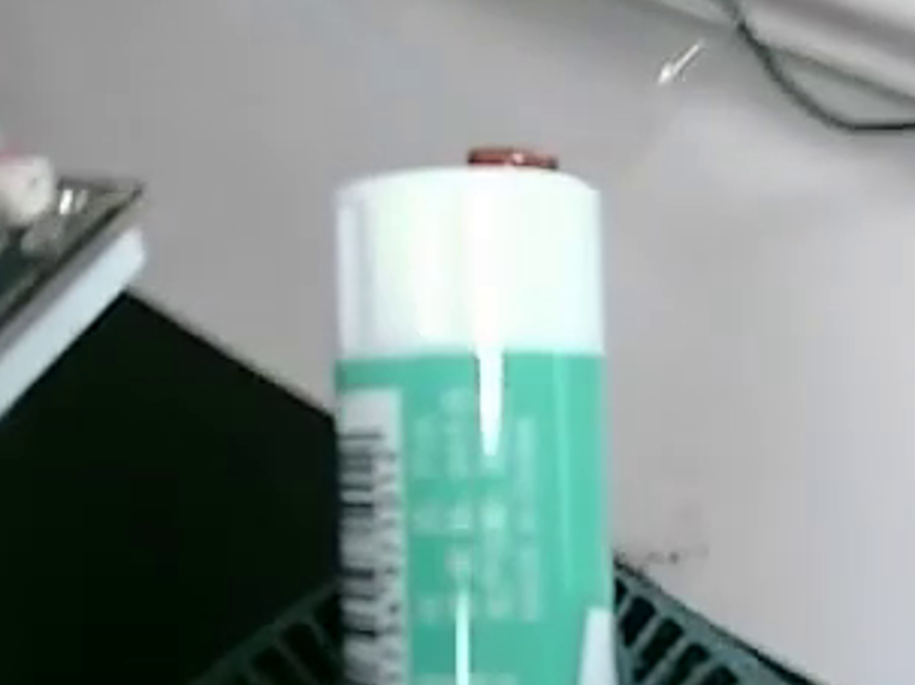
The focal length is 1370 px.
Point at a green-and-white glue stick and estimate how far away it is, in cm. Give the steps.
Location: (466, 411)
Endpoints: (344, 627), (613, 619)
Apparent size = sqrt((613 - 344)^2 + (627 - 619)^2) = 269 px
True size: about 2.1 cm
Distance = focal length * true size / apparent size = 1370 * 2.1 / 269 = 10.7 cm
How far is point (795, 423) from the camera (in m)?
0.46
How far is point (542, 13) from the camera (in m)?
0.44
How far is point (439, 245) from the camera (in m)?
0.10
